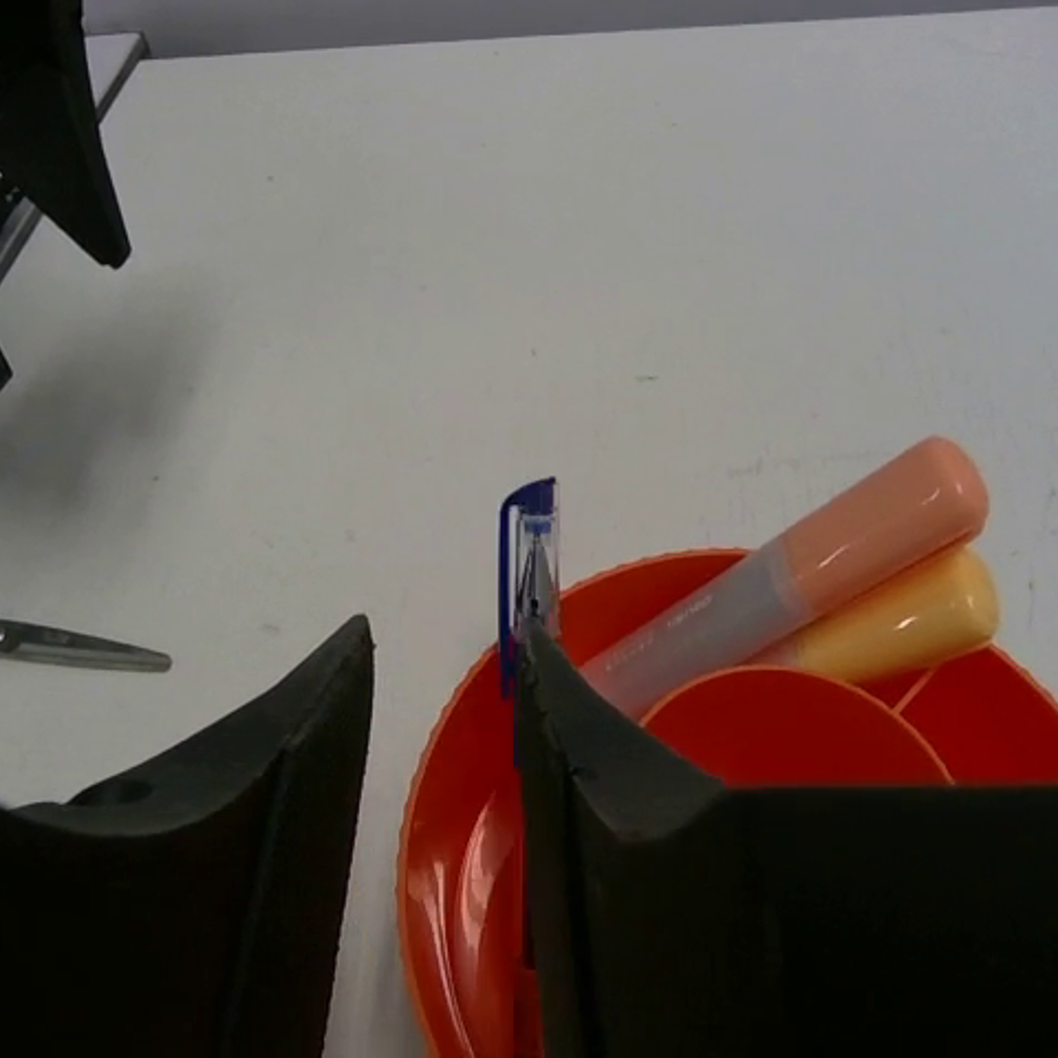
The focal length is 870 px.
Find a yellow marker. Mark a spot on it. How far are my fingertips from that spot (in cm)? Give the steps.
Where the fingertips would meet: pixel (442, 638), depth ≈ 14.9 cm
Yellow marker: pixel (898, 629), depth ≈ 18.2 cm
Forward = object depth - fingertip depth = 18.2 - 14.9 = 3.3 cm
Right of the fingertips ≈ 9.5 cm
Down from the fingertips ≈ 0.2 cm
Total distance = sqrt(forward^2 + right^2 + down^2) = sqrt(3.3^2 + 9.5^2 + 0.2^2) = 10.1 cm
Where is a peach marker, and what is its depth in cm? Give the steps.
Pixel: (807, 576)
Edge pixels: (765, 546), (812, 622)
Apparent size = sqrt((812 - 765)^2 + (622 - 546)^2) = 89 px
True size ≈ 2.0 cm
Depth = focal length * true size / apparent size = 870 * 2.0 / 89 = 19.6 cm
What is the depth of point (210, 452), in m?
0.379
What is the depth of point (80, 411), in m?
0.403
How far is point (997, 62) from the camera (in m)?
0.497
